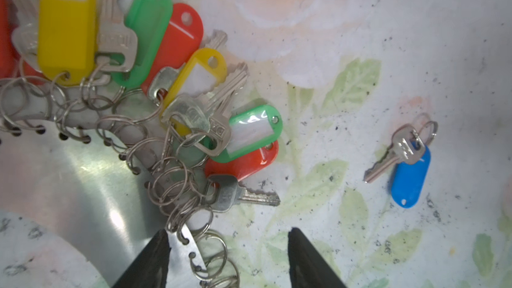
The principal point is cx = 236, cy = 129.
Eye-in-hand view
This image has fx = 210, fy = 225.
**Question:** Could you estimate how far the key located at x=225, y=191 is from the gripper's fingertips in each direction? Please give signed x, y, z in meters, where the axes are x forward, y left, z up.
**Answer:** (0.029, 0.002, 0.013)

